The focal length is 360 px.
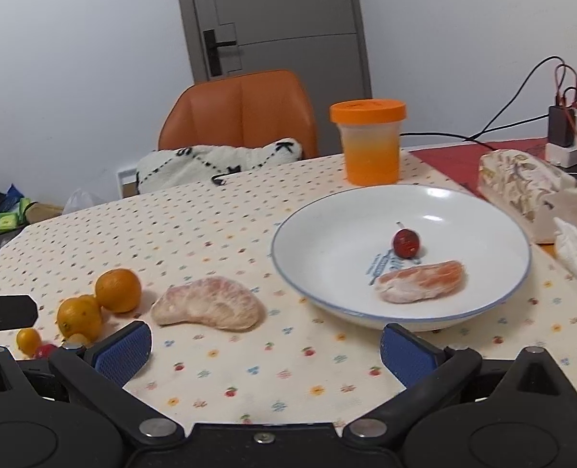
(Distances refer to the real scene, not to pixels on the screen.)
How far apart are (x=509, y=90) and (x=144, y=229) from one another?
98.7cm

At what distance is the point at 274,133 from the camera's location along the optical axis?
97.4 cm

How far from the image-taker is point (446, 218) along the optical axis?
1.049 feet

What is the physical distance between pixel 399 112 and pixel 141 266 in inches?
14.07

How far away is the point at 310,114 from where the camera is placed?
0.889 meters

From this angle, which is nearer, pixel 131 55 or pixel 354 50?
pixel 131 55

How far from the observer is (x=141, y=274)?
34.3cm

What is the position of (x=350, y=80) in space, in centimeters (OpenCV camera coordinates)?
(33.0, -79.5, 172.7)

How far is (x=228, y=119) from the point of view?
1006mm

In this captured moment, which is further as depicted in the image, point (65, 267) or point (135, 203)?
point (135, 203)

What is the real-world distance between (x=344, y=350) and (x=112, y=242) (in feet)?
1.105

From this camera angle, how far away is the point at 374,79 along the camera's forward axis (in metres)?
1.680

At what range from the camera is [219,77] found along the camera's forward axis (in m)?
1.599

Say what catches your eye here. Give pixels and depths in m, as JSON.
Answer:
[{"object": "orange-lidded jar", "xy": [369, 143], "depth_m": 0.443}, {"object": "pomelo segment", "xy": [421, 281], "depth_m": 0.237}, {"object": "small red fruit", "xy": [405, 242], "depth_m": 0.291}, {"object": "white plate", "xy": [326, 229], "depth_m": 0.334}, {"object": "patterned tissue pack", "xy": [532, 195], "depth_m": 0.282}]

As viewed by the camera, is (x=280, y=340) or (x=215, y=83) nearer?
(x=280, y=340)

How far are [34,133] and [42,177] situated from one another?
25.1 cm

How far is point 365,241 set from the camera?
1.084ft

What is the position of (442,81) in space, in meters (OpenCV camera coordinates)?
(0.566, -0.551, 1.139)
